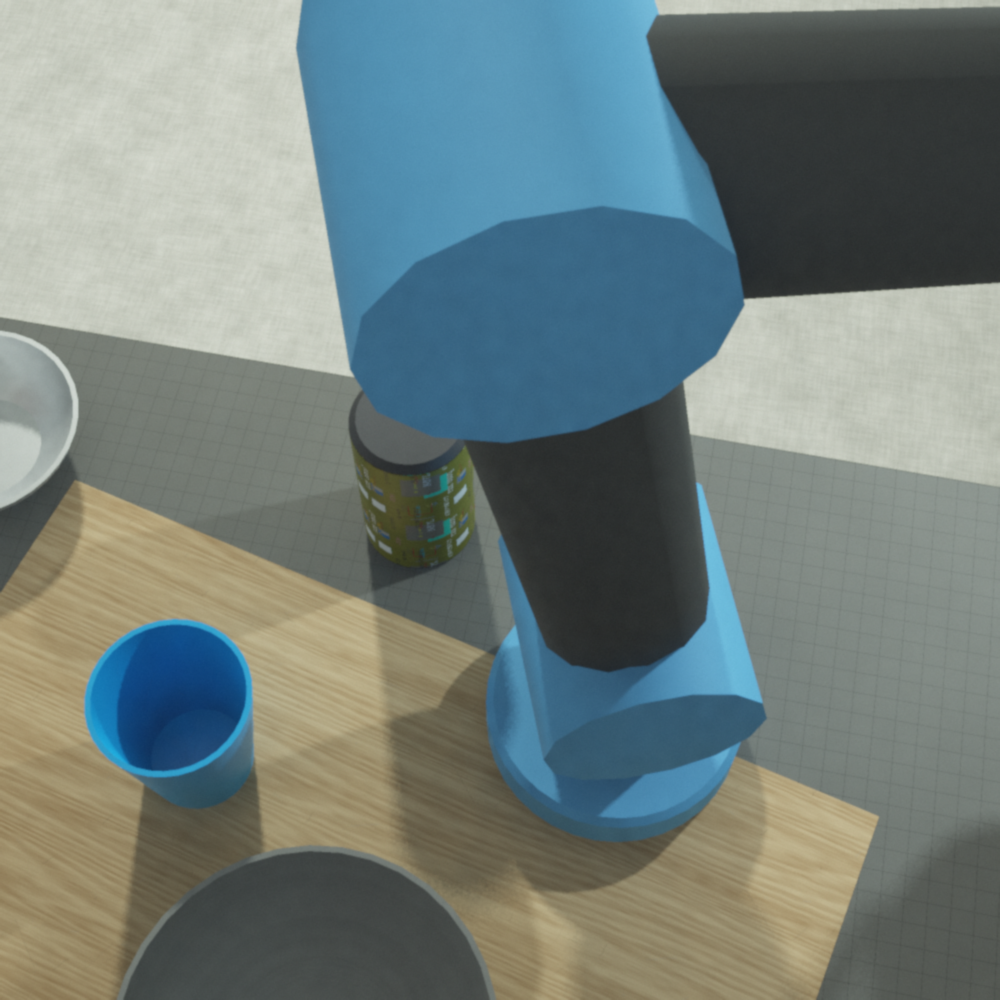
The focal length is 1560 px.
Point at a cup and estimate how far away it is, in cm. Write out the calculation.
Location: (175, 711)
Edges: (169, 620), (169, 800)
Apparent size = 800 − 620 = 180 px
Real size ≈ 9.5 cm
Depth = focal length × real size ÷ apparent size = 1560 × 9.5 ÷ 180 = 82.3 cm
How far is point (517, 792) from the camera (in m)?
0.847
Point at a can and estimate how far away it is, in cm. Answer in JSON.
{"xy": [411, 488], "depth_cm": 83.4}
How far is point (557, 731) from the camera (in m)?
0.713
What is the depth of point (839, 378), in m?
2.071
